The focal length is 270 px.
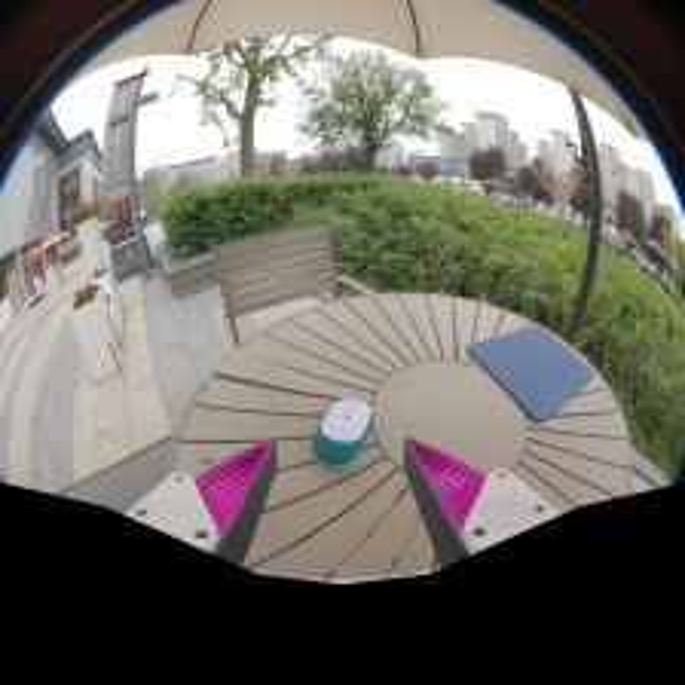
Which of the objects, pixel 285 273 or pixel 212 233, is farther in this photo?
pixel 212 233

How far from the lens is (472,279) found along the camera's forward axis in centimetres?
162.4

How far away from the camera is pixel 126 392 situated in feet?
4.41

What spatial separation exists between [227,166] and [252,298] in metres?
4.66

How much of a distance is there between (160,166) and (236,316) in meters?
4.88

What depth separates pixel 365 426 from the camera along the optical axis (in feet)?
0.99

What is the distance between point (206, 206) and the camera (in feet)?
8.00

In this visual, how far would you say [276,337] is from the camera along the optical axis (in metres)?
0.51

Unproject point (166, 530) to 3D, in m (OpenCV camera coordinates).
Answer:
(-0.059, 0.063, 0.055)

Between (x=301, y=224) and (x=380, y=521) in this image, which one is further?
(x=301, y=224)

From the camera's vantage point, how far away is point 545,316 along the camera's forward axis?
4.032ft

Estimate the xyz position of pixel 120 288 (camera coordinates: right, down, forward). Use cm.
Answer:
(-363.8, -85.7, 314.0)

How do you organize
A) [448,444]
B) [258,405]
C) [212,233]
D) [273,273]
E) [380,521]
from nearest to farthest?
[380,521], [448,444], [258,405], [273,273], [212,233]

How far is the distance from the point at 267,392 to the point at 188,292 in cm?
271.7

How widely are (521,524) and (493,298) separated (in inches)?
68.69

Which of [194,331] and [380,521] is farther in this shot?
[194,331]

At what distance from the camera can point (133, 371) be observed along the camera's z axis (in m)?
1.53

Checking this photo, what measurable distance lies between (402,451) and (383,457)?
2.4 centimetres

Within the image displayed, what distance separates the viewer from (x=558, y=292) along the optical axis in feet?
3.74

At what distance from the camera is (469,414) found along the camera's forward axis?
0.34m

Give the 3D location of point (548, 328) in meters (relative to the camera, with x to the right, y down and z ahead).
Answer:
(1.220, -0.075, 1.230)

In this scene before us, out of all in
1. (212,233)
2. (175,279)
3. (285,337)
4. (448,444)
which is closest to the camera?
(448,444)

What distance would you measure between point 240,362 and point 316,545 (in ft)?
1.09
